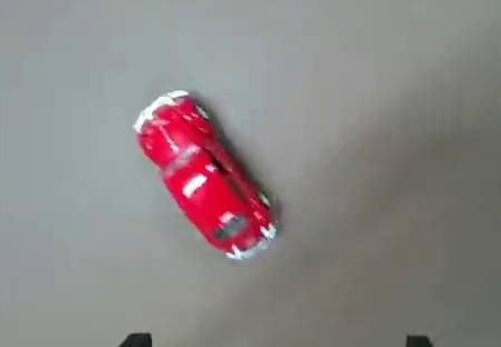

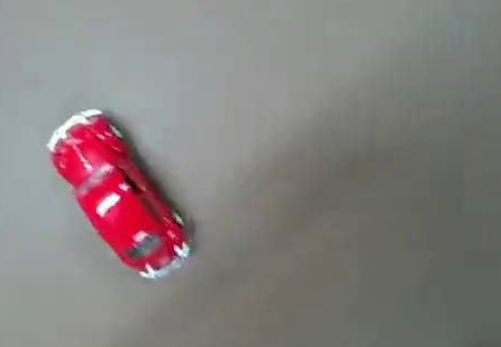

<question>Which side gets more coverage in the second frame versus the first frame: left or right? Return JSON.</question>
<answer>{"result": "right"}</answer>
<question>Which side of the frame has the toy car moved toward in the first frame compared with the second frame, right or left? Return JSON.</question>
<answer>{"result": "right"}</answer>
